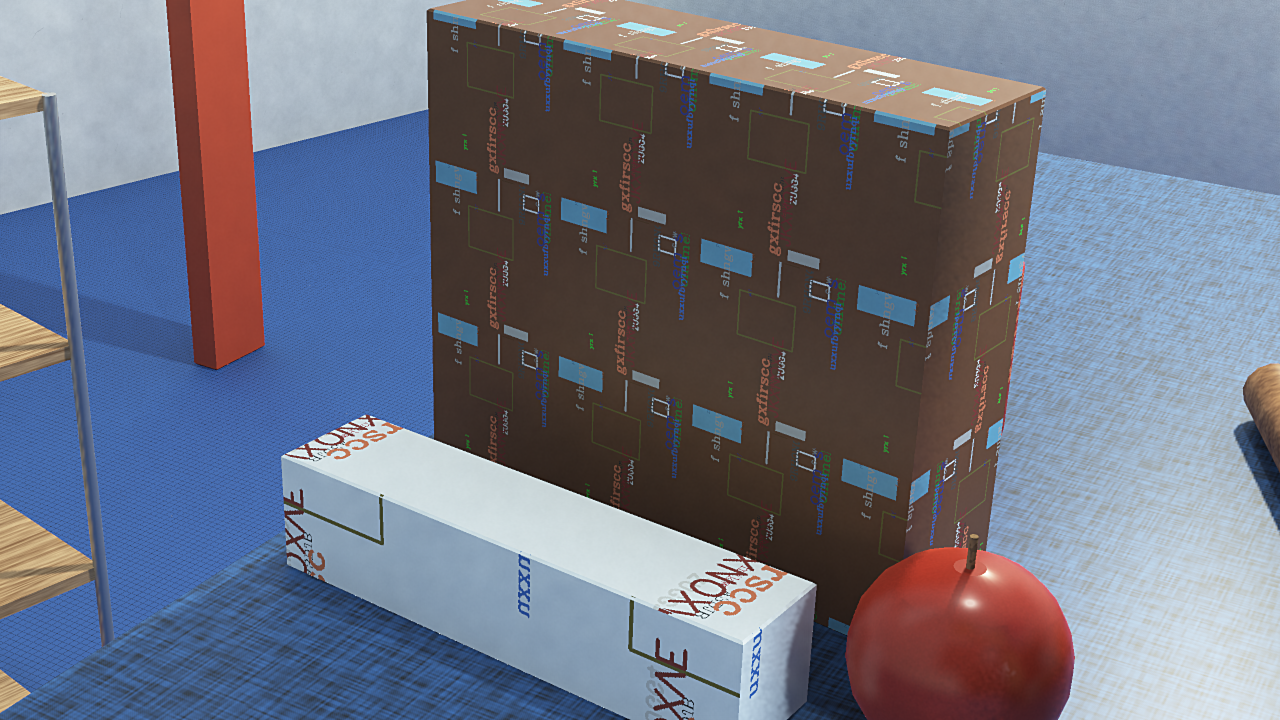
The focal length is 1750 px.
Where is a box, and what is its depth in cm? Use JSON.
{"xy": [727, 277], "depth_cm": 55.7}
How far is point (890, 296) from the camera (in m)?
0.520
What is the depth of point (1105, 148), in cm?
387.1
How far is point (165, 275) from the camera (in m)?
3.319
